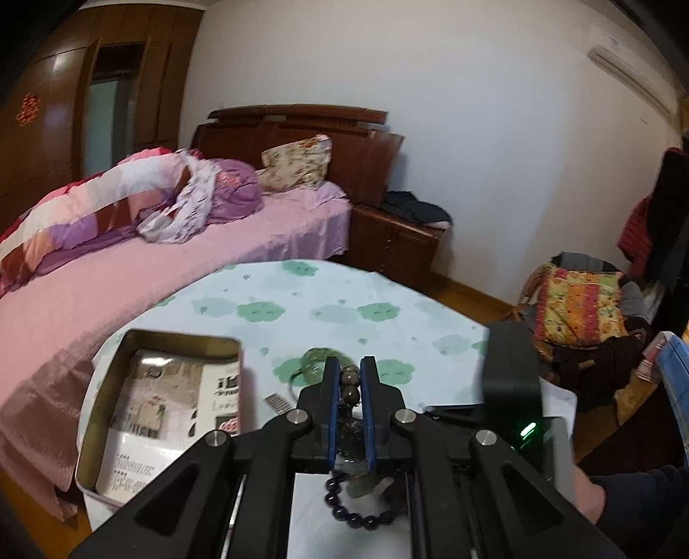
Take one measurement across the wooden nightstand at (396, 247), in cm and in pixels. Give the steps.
Physical size ≈ 49.5 cm
Opposite edges: (350, 232), (432, 260)
Size in pixels = √((432 − 350)² + (260 − 232)²) = 87 px
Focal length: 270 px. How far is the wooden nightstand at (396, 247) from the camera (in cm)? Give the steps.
Depth = focal length × physical size ÷ size in pixels = 270 × 49.5 ÷ 87 = 153.6 cm
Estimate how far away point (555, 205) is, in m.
1.20
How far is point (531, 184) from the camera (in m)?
1.23
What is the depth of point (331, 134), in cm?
145.5
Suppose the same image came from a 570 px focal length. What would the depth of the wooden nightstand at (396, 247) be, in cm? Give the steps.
Depth = focal length × physical size ÷ size in pixels = 570 × 49.5 ÷ 87 = 324.3 cm
